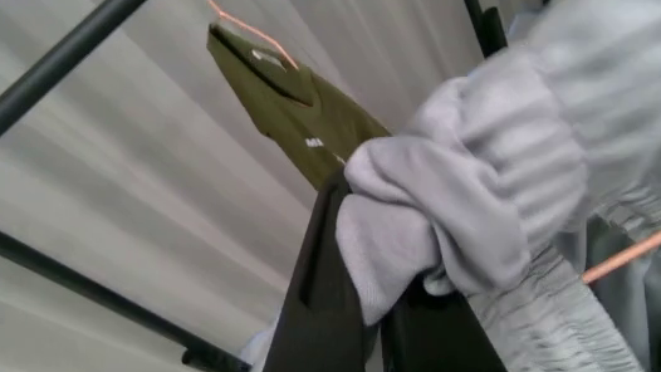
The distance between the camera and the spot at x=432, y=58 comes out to 1596 mm.
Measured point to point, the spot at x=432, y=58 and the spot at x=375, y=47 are 308 mm apart.
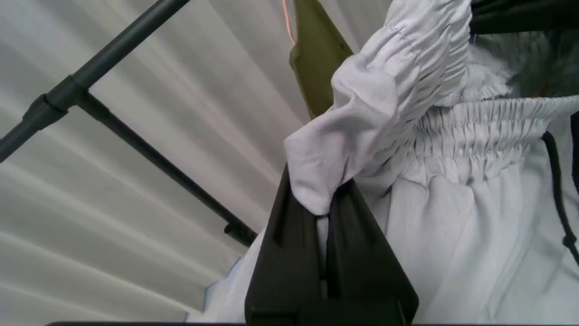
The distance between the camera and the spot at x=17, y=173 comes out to 943 mm.
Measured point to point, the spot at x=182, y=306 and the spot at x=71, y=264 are 547 mm apart.
